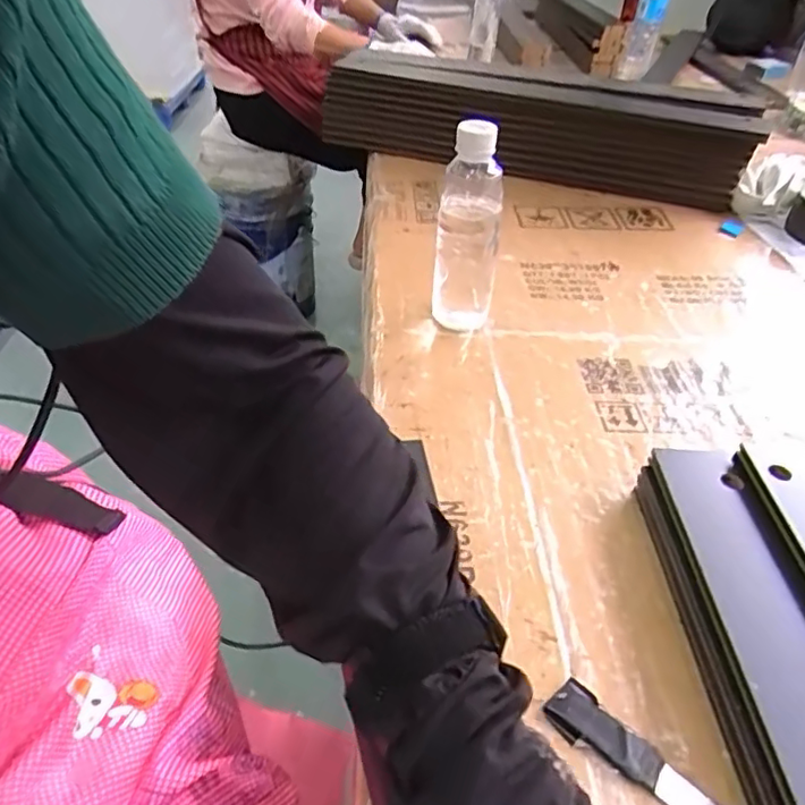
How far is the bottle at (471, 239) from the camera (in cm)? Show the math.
Edge pixels: (482, 120), (457, 332)
Actual size ≈ 19.2 cm
Size in the image = √((482 − 457)² + (332 − 120)²) = 213 px
Focal length ≈ 640 px
Distance from the camera = focal length × actual size ÷ size in the image = 640 × 19.2 ÷ 213 = 57.7 cm
